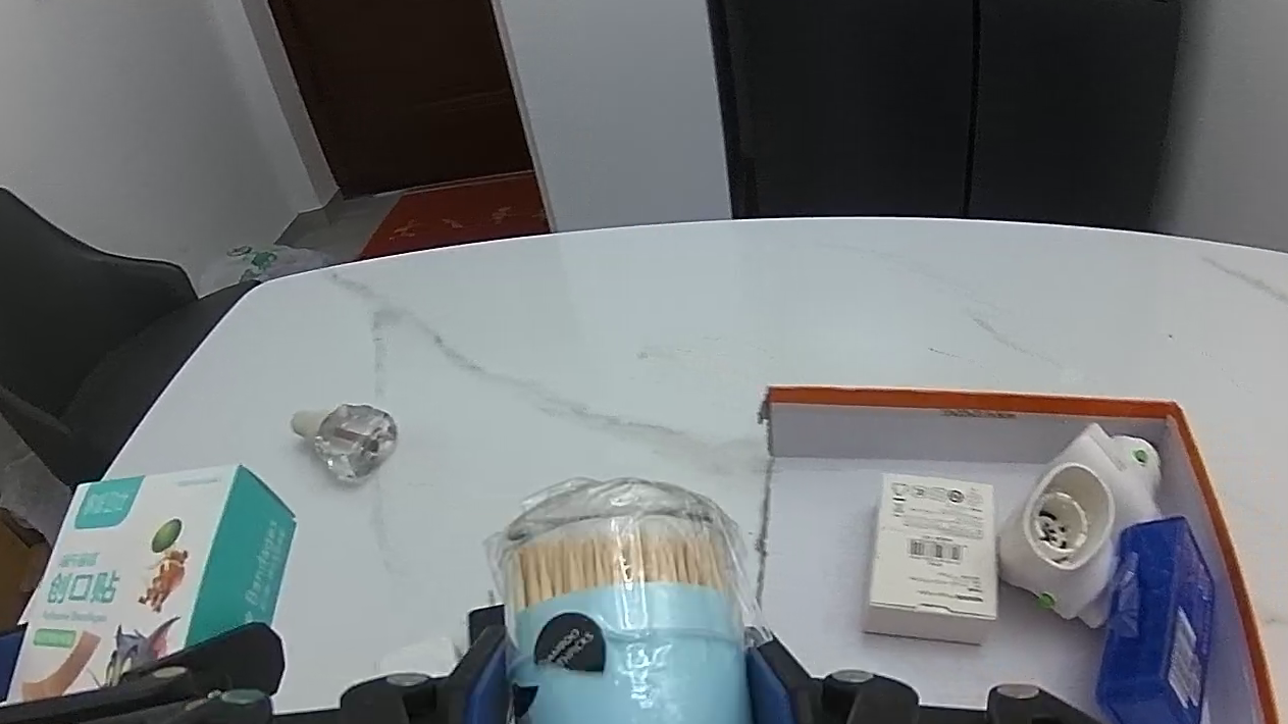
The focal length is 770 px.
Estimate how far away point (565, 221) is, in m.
1.382
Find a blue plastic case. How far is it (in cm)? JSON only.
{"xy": [1165, 636], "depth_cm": 22.8}
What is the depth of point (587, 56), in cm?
113.1
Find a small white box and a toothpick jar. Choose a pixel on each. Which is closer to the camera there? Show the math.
Small white box: at (935, 560), depth: about 30.9 cm
Toothpick jar: at (631, 667), depth: about 10.9 cm
Comparison: 10.9 < 30.9
Closer to the camera: toothpick jar
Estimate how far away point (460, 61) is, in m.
1.958
